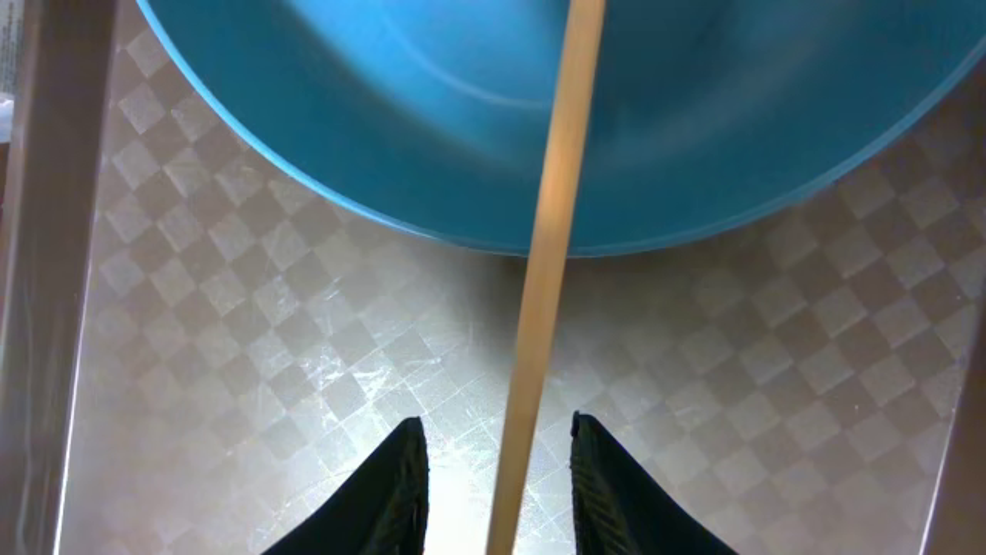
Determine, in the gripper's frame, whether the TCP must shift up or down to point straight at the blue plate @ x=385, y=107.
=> up
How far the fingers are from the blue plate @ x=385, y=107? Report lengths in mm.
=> 101 mm
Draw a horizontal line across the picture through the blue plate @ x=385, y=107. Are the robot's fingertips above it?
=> no
